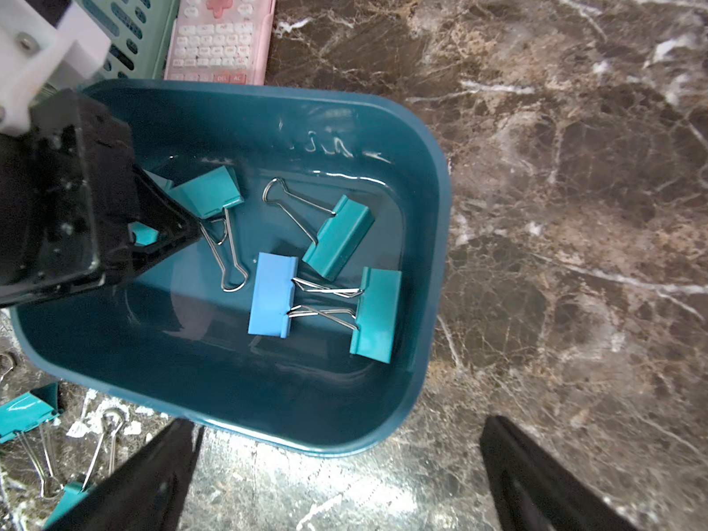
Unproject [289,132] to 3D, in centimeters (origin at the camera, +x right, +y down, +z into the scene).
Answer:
(-4.0, -7.6, 18.1)

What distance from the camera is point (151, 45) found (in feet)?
0.761

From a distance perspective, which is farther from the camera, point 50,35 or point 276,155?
point 276,155

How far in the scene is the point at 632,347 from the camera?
0.612ft

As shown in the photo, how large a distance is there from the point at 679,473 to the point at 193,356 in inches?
11.83

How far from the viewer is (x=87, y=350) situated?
17.9 centimetres

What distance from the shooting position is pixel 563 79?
20.5 centimetres

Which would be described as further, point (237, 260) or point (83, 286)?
point (237, 260)

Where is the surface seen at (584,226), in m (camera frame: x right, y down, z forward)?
(0.142, -0.023, 0.195)

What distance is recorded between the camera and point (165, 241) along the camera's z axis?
0.522 feet

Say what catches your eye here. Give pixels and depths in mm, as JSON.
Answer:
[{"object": "marble table", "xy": [603, 229], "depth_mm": 194}, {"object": "pink calculator", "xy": [219, 41], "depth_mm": 219}]

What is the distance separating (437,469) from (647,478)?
11.4 cm

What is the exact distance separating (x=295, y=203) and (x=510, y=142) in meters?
0.151

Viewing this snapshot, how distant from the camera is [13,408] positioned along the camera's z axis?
0.696 feet

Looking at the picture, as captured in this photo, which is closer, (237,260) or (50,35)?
(50,35)

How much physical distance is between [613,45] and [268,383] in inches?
11.83

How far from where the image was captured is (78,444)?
221 mm

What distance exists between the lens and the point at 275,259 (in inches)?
7.72
